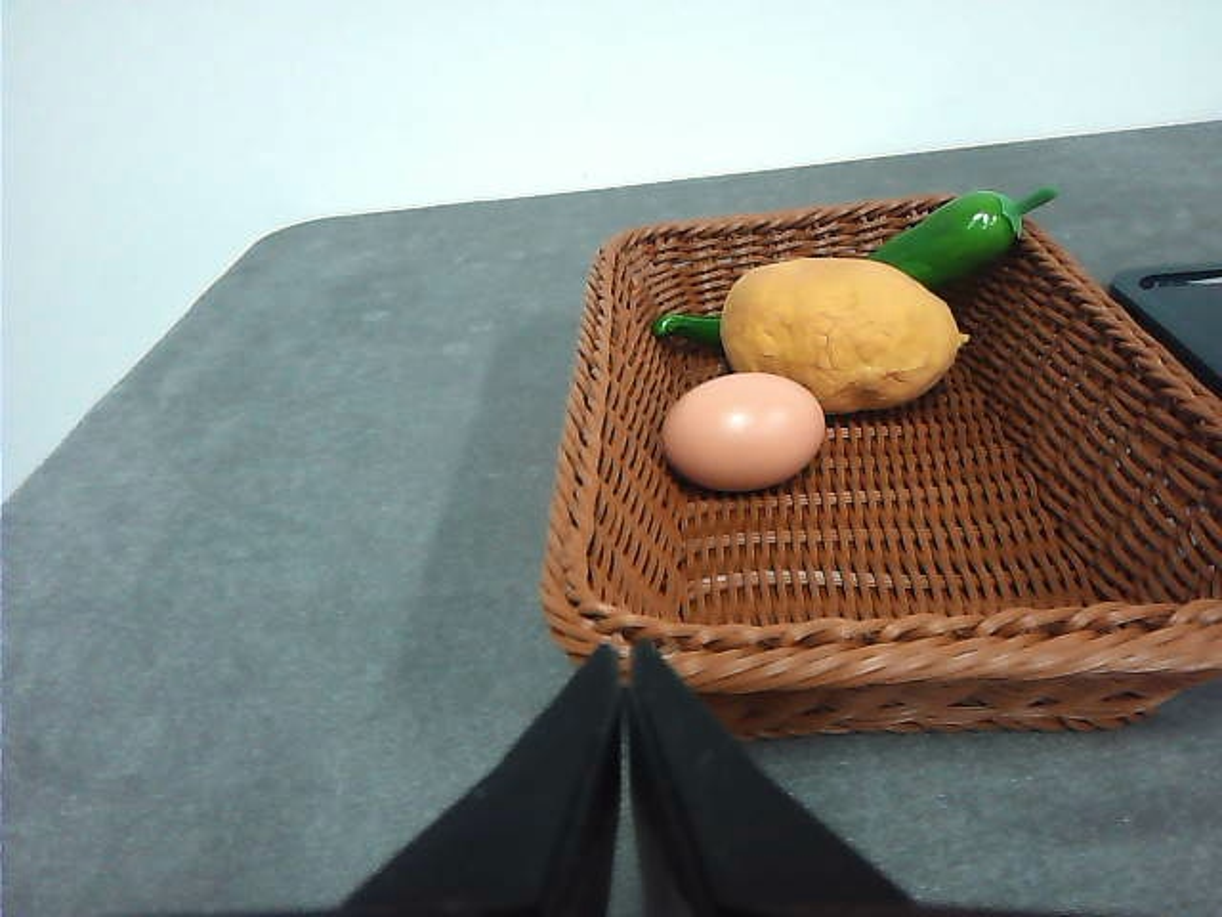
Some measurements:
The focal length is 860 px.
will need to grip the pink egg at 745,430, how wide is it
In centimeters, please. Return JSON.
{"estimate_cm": 5.9}
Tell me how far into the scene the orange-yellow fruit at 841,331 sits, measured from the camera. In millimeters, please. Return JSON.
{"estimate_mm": 328}
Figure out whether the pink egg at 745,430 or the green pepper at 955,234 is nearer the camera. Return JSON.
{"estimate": "pink egg"}
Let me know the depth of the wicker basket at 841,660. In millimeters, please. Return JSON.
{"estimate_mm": 192}
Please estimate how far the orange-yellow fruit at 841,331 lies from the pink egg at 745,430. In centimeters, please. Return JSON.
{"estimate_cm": 6.0}
